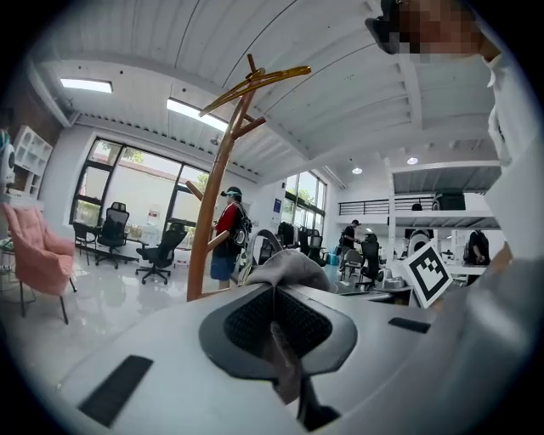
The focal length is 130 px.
Range to point <271, 189>? Report lengths in feet. Digits only.
=> 14.1
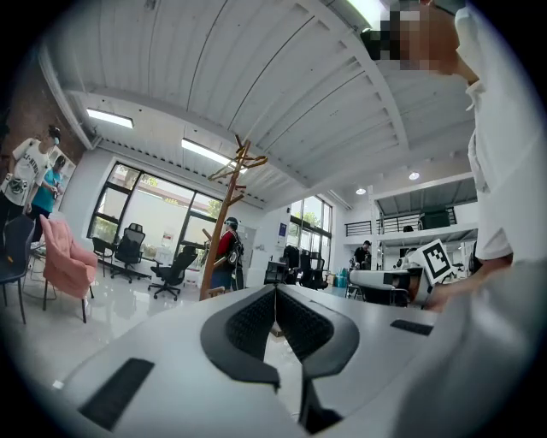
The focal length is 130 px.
Range to point <360, 139>? Report lengths in feet. Digits only.
=> 5.0
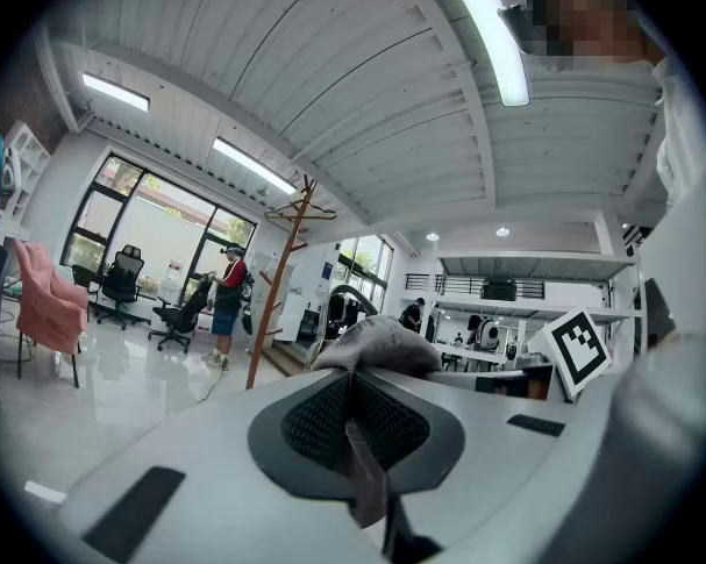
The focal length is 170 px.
Range to point <191, 271>? Report lengths in feet. Digits only.
=> 8.7
